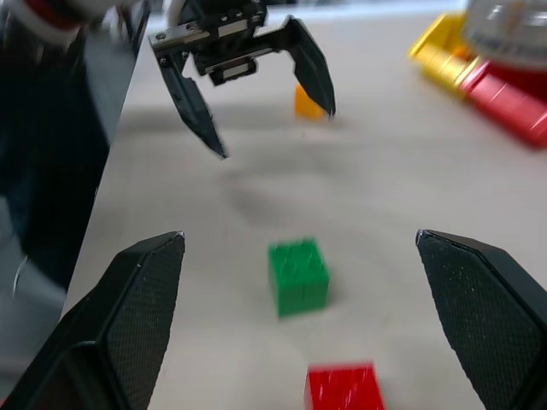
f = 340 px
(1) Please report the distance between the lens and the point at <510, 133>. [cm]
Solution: 36.1
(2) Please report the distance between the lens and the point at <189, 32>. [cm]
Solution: 23.7
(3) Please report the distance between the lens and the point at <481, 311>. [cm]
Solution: 7.3
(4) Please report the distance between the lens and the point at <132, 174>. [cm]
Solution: 31.7
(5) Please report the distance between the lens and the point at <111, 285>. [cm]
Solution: 6.7
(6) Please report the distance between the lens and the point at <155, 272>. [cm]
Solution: 7.8
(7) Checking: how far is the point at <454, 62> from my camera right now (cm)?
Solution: 41.7
